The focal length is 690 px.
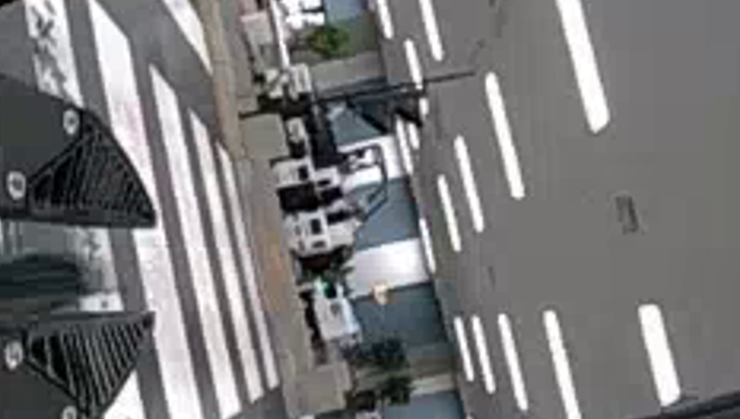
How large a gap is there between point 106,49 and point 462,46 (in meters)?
4.480

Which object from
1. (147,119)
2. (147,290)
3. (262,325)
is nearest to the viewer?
(147,290)

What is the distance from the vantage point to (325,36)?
11.363 meters

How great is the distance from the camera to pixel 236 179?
6.462 metres

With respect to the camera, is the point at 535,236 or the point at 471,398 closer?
the point at 535,236

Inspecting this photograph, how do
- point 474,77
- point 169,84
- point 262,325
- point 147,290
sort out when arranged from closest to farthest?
point 147,290, point 169,84, point 262,325, point 474,77

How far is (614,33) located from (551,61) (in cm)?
108.2

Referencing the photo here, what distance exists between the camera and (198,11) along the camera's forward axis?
6655 mm

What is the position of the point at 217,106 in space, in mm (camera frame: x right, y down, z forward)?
(-1391, -932, 6375)

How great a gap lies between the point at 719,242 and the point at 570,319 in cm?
259.1

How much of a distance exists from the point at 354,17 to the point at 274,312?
21.781ft

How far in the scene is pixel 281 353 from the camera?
638.2 cm

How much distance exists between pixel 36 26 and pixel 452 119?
20.669 feet

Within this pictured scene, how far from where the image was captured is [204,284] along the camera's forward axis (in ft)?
13.749

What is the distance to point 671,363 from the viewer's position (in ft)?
12.683

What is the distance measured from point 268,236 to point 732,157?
454.1cm

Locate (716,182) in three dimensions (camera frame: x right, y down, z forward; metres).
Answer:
(1.548, -0.118, 3.084)

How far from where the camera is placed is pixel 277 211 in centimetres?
686.3

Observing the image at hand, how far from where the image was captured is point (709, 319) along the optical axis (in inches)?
132.43

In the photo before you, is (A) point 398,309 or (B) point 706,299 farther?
(A) point 398,309

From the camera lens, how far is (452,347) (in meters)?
11.744

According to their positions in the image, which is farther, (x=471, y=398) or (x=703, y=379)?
(x=471, y=398)

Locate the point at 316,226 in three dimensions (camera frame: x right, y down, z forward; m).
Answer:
(-0.710, 0.244, 9.067)
